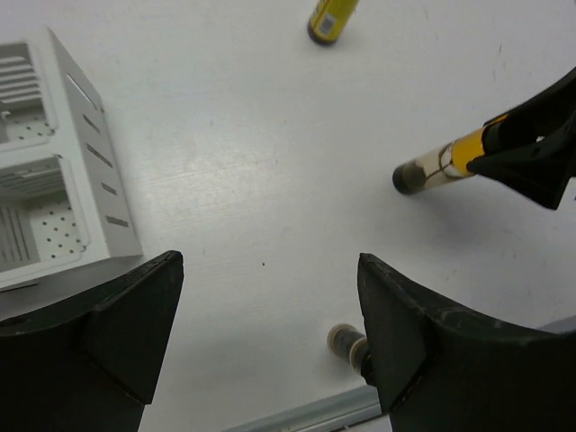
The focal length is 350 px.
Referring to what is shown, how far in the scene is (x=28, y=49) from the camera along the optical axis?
0.272m

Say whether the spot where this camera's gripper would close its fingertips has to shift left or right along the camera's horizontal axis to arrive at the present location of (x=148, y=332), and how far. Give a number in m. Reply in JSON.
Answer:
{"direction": "left", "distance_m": 0.037}

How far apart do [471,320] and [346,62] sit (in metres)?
0.452

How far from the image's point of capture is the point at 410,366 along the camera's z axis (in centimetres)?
8.7

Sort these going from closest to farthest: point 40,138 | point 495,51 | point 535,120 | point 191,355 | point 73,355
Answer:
point 73,355 < point 40,138 < point 535,120 < point 191,355 < point 495,51

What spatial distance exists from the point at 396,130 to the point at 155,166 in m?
0.311

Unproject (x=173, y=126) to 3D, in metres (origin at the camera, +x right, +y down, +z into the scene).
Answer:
(-0.126, -0.109, 0.412)

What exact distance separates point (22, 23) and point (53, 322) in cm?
46.0

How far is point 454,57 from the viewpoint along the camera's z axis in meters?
0.501

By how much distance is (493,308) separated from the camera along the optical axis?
1.569 ft

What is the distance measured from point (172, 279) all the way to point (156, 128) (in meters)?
0.317

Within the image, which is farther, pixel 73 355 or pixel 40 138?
pixel 40 138

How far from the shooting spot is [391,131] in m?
0.469

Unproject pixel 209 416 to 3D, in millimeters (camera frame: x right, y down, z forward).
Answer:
(-81, 220, 393)

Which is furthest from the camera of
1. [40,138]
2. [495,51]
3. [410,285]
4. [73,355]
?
[495,51]

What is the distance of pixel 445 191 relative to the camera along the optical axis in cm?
47.8

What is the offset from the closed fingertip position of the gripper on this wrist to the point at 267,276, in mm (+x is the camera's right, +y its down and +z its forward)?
(-11, 51, 270)

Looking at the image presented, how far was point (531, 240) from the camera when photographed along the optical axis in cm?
50.1

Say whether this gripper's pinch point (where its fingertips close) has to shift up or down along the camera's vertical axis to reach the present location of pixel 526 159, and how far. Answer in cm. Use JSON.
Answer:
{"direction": "up", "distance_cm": 6.3}

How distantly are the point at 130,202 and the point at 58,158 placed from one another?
134mm

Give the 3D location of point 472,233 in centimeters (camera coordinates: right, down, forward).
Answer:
(26.2, 1.9, 48.1)

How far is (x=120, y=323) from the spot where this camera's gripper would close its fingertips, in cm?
6.8

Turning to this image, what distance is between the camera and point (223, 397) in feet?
1.305

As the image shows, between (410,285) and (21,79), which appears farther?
(21,79)

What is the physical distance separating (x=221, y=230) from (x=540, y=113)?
32.7 centimetres

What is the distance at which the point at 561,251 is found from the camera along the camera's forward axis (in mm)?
510
